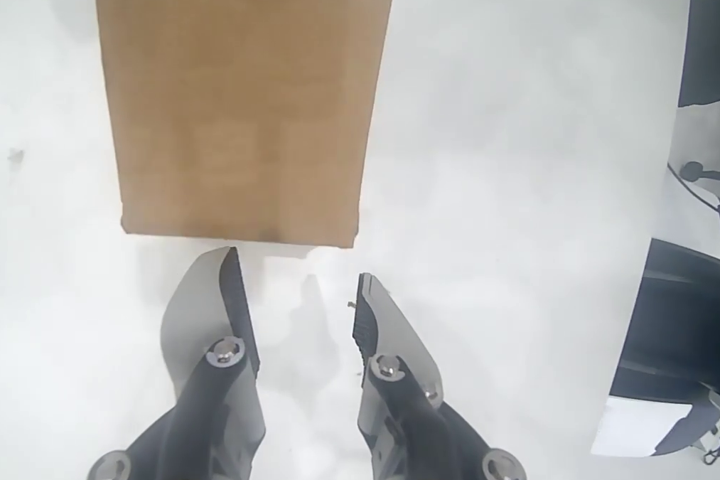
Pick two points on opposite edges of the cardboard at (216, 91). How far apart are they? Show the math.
True span ~ 8.4 cm
Edge pixels: (106, 84), (373, 101)
Apparent span = sqrt((373 - 106)**2 + (101 - 84)**2) = 268 px
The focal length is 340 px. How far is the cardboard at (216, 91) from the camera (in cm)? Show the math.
Distance = focal length * true span / apparent span = 340 * 8.4 / 268 = 10.7 cm
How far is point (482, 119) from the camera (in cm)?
21.0
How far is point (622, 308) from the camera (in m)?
0.239
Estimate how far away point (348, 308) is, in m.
0.212
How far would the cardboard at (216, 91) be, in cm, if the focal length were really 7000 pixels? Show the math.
Distance = focal length * true span / apparent span = 7000 * 8.4 / 268 = 219.4 cm
